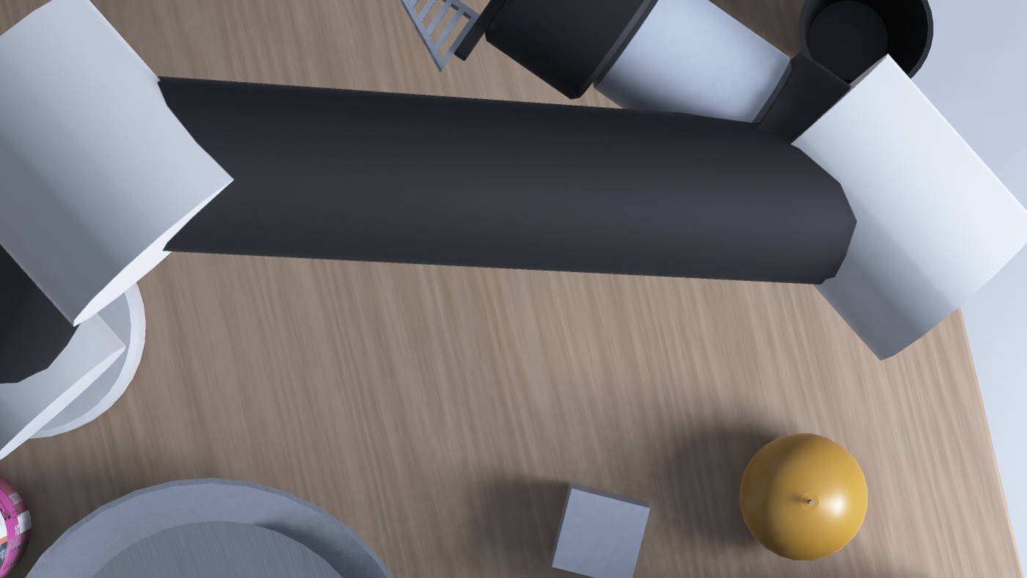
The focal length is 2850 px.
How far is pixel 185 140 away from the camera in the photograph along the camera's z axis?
113.3 centimetres

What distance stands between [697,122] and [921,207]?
0.337ft

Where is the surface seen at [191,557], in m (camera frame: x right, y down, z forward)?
(-0.179, 0.149, 1.587)

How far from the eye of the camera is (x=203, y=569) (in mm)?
1587

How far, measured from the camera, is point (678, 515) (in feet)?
5.220

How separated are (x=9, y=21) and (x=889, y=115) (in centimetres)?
57.5

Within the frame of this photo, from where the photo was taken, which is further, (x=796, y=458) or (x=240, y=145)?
(x=796, y=458)

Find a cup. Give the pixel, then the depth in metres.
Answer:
(865, 34), 1.584 metres

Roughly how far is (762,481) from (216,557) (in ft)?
1.007

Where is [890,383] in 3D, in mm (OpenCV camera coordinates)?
(210, 53, 1590)

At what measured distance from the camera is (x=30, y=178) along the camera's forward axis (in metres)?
1.114

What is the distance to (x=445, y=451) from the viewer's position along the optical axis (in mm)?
1591

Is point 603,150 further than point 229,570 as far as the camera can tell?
No

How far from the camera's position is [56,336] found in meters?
1.328

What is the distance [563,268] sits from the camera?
1.216 m

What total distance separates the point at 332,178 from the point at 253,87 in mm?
52

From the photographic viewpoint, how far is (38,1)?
1588mm

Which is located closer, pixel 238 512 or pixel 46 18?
pixel 46 18
